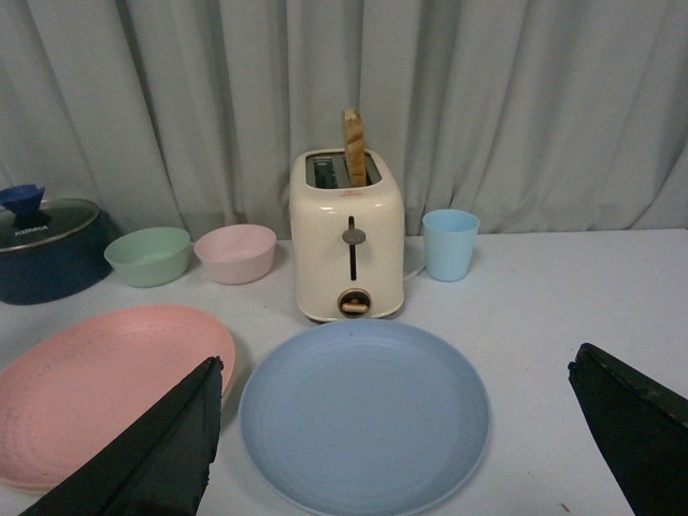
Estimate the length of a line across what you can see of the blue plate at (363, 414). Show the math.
True span: about 22.0 cm
Edges: (240, 420), (489, 414)
Apparent span = sqrt((489 - 240)^2 + (420 - 414)^2) = 249 px
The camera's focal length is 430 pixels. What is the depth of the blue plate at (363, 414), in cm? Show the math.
Distance = focal length * true span / apparent span = 430 * 22.0 / 249 = 38.0 cm
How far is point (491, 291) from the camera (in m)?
0.581
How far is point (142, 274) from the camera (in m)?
0.595
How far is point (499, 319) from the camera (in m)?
0.532
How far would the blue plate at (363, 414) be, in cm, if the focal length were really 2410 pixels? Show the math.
Distance = focal length * true span / apparent span = 2410 * 22.0 / 249 = 212.9 cm
